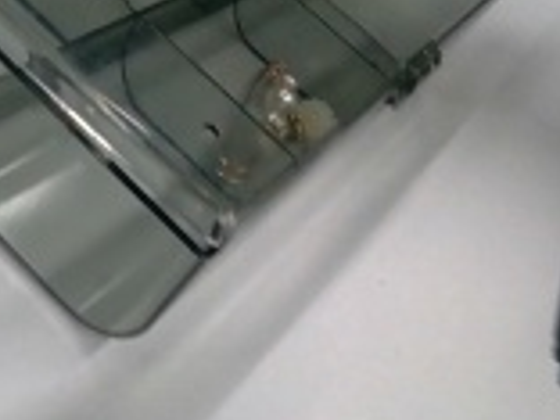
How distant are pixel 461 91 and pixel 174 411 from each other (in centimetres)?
19.6

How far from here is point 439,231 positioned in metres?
0.257

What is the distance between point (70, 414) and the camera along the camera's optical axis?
15.7 centimetres

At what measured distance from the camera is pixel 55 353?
16.3 centimetres

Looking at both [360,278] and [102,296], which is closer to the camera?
[102,296]

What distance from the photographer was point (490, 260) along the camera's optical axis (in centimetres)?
26.0

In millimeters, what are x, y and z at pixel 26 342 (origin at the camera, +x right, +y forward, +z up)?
(-54, 161, -28)

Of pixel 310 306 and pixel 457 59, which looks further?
pixel 457 59

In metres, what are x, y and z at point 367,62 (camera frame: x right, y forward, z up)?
(0.031, 0.287, 0.053)

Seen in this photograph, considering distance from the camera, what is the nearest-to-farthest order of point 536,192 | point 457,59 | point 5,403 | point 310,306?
point 5,403, point 310,306, point 536,192, point 457,59

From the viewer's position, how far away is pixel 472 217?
270 mm

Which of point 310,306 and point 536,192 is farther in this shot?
point 536,192

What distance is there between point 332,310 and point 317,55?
0.101 metres

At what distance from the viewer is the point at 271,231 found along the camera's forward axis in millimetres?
218

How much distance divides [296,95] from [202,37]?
35mm

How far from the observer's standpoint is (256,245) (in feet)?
0.694

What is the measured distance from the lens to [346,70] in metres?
0.276

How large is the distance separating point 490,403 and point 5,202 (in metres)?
0.139

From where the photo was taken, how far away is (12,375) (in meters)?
0.155

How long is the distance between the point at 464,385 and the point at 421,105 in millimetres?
114

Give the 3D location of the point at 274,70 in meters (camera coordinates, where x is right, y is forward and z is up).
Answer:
(-0.002, 0.254, 0.046)

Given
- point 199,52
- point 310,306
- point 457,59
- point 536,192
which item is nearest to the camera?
point 310,306

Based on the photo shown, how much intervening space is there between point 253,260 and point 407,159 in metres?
0.086
